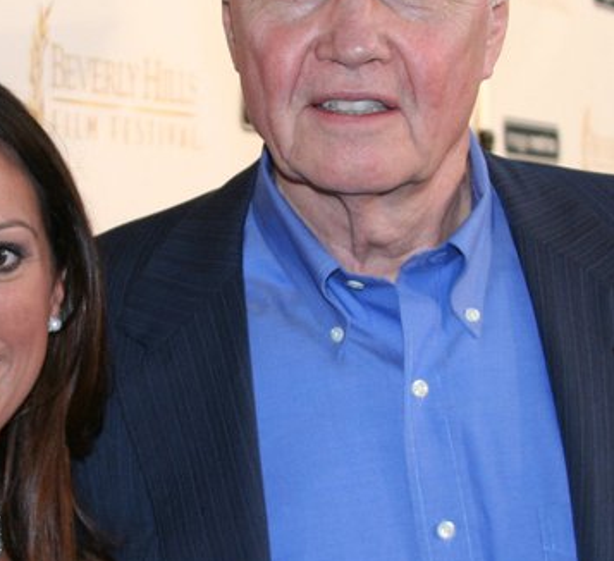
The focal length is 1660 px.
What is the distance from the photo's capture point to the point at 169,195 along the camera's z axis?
3.49 m

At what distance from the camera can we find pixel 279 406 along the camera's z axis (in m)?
2.07

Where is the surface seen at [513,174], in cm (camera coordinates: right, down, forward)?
(29, -15, 232)

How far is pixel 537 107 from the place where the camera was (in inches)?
205

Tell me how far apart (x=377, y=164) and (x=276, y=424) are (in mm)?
347

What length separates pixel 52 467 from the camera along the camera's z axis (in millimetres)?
2142

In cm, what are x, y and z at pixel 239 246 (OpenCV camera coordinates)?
(-9, -4, 217)

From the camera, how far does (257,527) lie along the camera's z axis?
1.95 metres

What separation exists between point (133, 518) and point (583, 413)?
0.57m

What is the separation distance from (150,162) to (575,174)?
1.29 meters

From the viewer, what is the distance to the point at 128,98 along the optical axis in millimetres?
3355

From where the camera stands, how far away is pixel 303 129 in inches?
82.6

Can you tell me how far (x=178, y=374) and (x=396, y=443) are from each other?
0.28 metres

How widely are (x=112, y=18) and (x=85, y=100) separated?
18cm

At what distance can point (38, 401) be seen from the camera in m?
2.17

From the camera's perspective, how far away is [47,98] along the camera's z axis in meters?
3.10

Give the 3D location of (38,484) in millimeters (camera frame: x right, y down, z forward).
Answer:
(-349, 265, 2146)

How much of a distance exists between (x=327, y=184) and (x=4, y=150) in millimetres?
407
